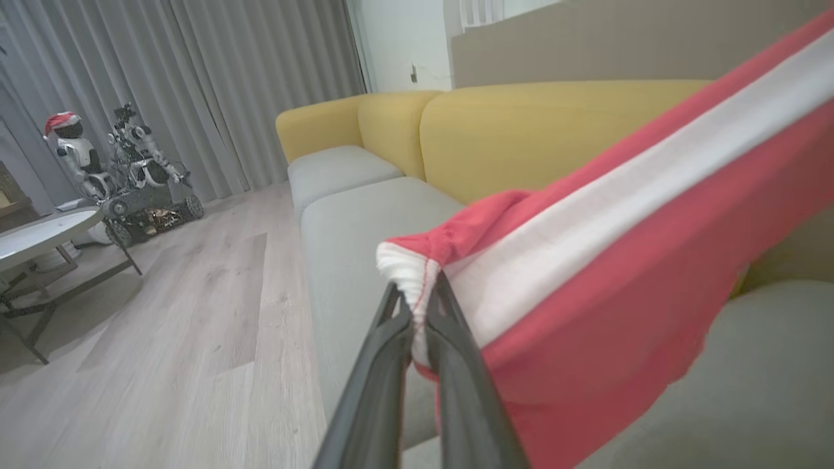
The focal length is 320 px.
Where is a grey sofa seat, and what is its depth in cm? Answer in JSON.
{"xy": [369, 170], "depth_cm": 168.2}
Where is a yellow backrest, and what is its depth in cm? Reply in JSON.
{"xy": [511, 135], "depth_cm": 82.8}
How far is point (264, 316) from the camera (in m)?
1.306
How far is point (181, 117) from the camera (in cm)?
282.8
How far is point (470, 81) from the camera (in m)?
1.485
